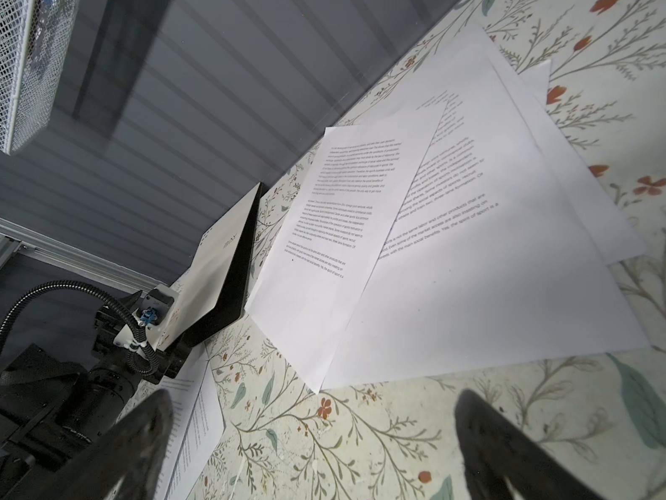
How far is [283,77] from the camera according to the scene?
17.76 inches

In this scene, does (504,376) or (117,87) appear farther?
(117,87)

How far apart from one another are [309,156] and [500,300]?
0.384 meters

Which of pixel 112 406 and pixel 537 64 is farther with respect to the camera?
pixel 112 406

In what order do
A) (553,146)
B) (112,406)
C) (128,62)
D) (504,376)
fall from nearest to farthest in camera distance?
(504,376)
(553,146)
(112,406)
(128,62)

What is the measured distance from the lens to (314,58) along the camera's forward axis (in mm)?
434

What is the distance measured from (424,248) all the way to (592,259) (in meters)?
0.102

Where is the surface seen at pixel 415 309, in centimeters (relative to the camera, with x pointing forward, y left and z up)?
(22.6, -6.3, -4.3)

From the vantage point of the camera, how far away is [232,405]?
0.342 metres

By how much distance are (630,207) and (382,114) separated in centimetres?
27.5

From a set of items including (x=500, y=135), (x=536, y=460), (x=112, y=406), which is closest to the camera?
(x=536, y=460)

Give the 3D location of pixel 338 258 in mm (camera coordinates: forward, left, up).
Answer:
(317, -5, -8)

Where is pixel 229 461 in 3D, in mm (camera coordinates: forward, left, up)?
(305, 113, -214)

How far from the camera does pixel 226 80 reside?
1.473 feet

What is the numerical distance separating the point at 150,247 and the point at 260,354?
0.594 meters

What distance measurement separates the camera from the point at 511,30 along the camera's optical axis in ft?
0.901

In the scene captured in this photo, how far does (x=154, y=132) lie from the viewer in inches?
19.93

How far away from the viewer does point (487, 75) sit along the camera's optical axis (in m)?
0.272

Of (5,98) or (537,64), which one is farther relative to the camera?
(5,98)

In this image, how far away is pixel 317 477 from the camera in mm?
225

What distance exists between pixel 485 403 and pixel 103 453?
10.1cm

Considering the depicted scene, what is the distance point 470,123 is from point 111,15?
494mm

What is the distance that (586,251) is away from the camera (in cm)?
16.6
